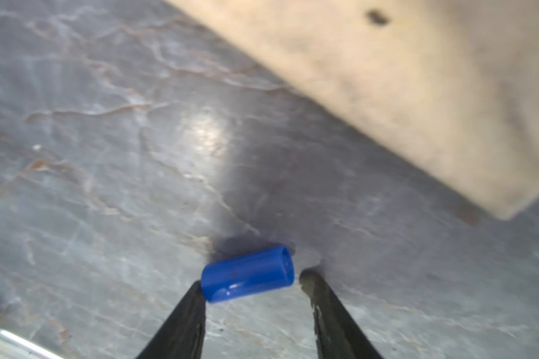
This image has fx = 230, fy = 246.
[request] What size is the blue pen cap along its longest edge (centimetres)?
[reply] 3.6 centimeters
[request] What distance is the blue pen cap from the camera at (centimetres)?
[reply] 8.3 centimeters
